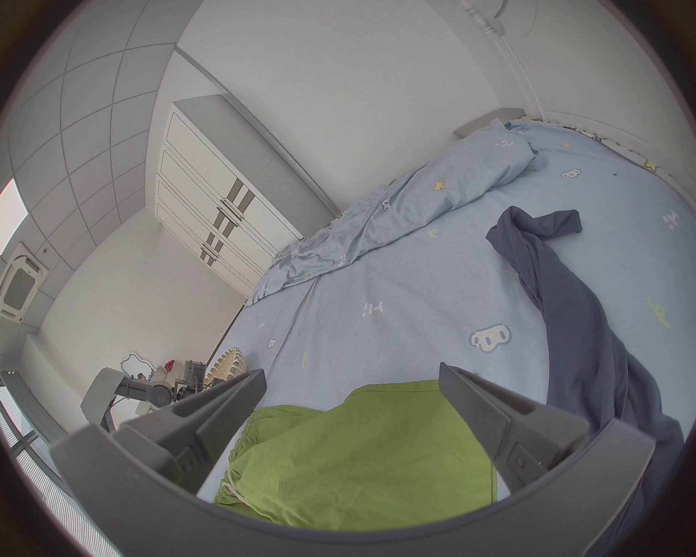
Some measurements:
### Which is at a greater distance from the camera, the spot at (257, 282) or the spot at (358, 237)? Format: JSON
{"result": "spot at (257, 282)"}

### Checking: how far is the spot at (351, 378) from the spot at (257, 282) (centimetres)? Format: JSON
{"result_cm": 196.0}

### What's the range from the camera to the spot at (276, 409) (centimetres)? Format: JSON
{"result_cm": 33.8}

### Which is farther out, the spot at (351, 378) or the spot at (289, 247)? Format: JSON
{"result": "spot at (289, 247)"}

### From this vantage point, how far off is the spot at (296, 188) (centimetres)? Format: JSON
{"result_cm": 143.4}

